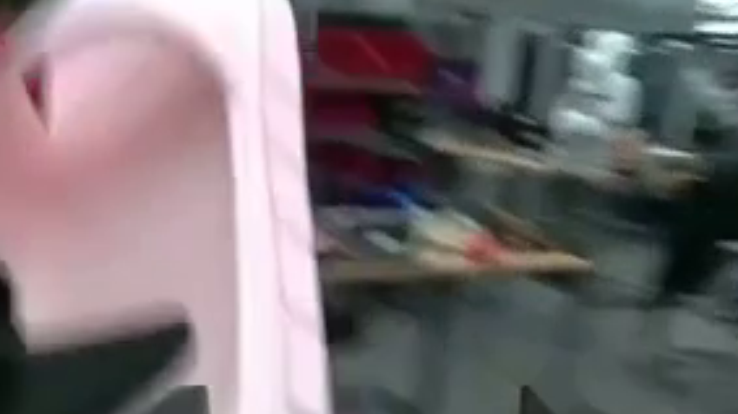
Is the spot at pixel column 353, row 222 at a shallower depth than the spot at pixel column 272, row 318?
Nope.
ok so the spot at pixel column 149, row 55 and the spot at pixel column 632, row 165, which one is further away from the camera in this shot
The spot at pixel column 632, row 165.
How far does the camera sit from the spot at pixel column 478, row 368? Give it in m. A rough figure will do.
3.8 meters.
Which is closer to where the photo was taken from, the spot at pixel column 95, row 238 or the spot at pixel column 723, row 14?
The spot at pixel column 95, row 238.
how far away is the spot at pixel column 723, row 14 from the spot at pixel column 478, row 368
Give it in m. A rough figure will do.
2.3 meters.
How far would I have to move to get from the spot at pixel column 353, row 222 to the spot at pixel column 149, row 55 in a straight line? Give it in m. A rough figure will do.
2.7 meters.
